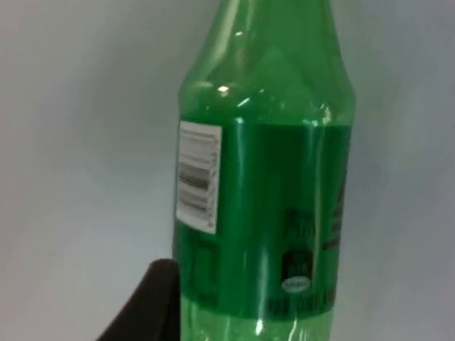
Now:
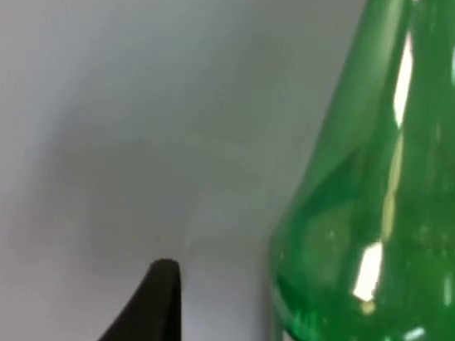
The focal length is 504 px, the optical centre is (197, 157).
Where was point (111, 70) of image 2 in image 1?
out of view
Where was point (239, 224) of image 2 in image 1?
[175, 97]
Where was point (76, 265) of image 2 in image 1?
[72, 116]
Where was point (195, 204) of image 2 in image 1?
[149, 82]
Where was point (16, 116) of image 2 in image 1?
[43, 17]
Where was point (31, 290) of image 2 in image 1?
[42, 131]
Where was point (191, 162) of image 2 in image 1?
[148, 55]
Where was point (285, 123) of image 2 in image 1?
[206, 35]
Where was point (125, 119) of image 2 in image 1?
[109, 25]
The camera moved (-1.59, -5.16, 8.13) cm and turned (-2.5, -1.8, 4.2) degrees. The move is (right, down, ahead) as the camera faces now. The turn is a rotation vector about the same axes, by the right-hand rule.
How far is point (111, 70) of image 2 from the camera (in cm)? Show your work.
In image 1: out of view, so can't triangulate
Depth ≈ 12.4 cm
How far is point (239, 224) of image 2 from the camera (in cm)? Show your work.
In image 1: (175, 97)
Lens distortion: small
Without the rotation = (175, 97) rotated by (2.5, 1.8, -4.2) degrees = (186, 76)
Parallax in y = 76 - 224 = -148 px
Pixels from centre = 76 - 157 = -81 px
Depth = (focal length · move down - pixels from centre · move ahead) / parallax = (504 · (-5.16) - (-81) · 8.13) / (-148) = (-2600.64 - (-658.53)) / (-148) = -1942.11 / (-148) = 13.1 cm
